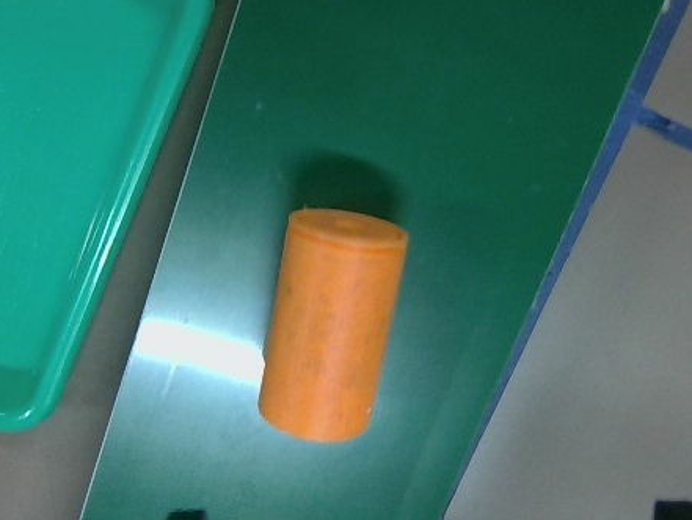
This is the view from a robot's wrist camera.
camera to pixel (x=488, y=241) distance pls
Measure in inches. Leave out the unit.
11.5

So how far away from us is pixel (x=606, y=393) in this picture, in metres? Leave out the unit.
0.386

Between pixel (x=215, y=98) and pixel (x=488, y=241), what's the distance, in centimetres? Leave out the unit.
12.1

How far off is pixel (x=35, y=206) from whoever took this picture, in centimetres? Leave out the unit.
35.7

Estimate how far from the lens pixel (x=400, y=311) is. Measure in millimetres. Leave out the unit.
300

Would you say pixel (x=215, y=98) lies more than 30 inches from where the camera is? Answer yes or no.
no

